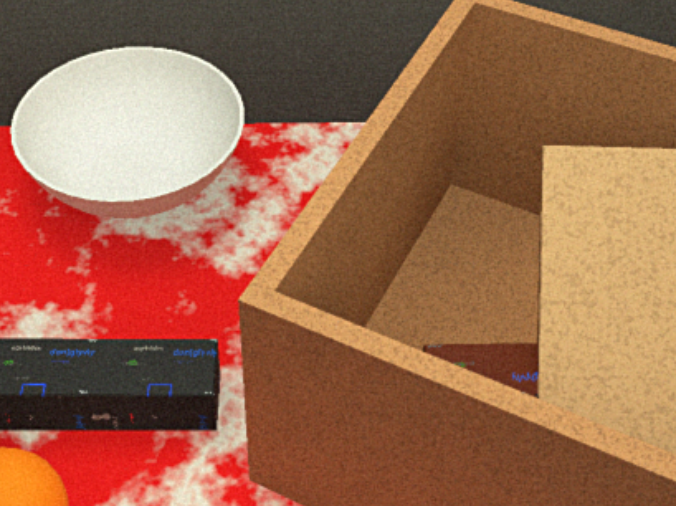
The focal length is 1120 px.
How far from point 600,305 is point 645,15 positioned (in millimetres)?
521

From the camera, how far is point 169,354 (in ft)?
2.28

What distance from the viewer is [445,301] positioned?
775 mm

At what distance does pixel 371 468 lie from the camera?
1.995 feet

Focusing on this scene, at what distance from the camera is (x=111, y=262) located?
795mm

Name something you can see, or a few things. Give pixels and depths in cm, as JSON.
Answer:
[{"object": "bowl", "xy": [128, 131], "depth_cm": 87.7}]

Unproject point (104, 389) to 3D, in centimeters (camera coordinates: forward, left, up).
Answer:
(67.7, 14.0, -8.2)

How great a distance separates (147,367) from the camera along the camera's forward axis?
688mm

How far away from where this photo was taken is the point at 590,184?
65.2 cm

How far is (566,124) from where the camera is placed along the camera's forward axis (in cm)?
76.2

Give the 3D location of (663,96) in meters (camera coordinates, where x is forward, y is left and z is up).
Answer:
(0.712, -0.205, 0.099)

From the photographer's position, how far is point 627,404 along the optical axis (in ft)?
2.00
